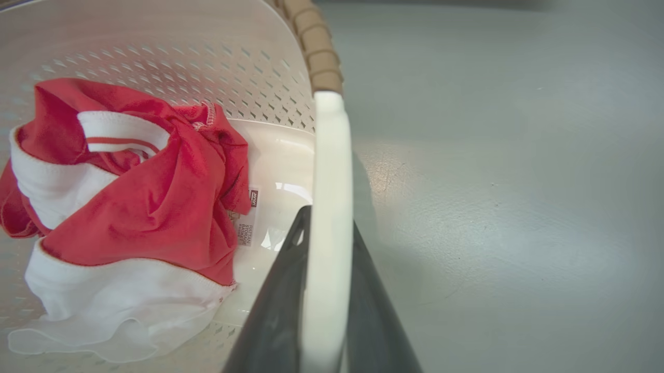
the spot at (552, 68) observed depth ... 18.9 cm.
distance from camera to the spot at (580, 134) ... 18.4 cm.
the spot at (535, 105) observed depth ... 18.9 cm.
